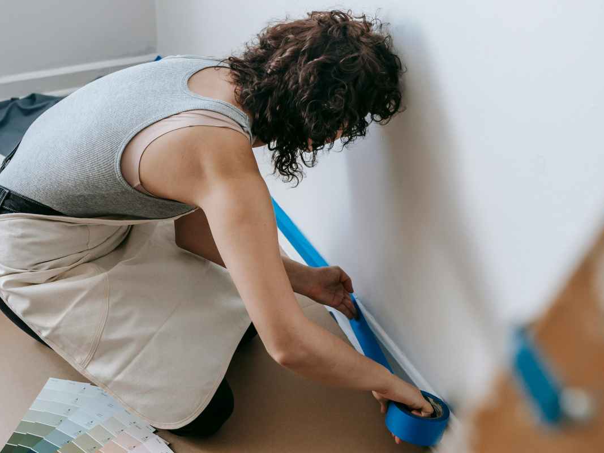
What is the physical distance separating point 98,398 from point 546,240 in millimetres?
1118

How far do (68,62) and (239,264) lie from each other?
6.56 ft

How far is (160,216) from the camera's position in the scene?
4.63 ft

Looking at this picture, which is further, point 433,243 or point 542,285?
point 433,243

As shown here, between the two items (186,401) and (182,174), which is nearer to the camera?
(182,174)

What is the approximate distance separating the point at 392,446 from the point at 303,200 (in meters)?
0.79

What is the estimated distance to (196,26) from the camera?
8.11ft

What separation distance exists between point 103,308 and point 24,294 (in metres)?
0.17

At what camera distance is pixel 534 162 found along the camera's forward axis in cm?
106

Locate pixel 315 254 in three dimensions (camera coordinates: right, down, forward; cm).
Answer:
(4, 9, 197)

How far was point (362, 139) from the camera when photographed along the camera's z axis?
156 centimetres

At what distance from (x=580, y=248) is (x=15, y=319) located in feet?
4.07

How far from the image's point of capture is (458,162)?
1.24 meters

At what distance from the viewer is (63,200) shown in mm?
1337

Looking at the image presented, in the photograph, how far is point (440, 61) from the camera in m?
1.20

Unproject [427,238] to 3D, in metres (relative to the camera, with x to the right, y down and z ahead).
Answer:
(0.27, 0.03, 1.41)

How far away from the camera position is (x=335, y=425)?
1588 millimetres

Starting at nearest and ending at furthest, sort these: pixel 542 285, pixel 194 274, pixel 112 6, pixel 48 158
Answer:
pixel 542 285
pixel 48 158
pixel 194 274
pixel 112 6

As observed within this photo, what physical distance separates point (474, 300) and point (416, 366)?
361mm

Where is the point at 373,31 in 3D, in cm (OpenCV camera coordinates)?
(15, -40, 135)

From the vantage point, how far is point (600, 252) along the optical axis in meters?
0.20

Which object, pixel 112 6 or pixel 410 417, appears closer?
pixel 410 417

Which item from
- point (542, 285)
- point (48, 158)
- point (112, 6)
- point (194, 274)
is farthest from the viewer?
point (112, 6)
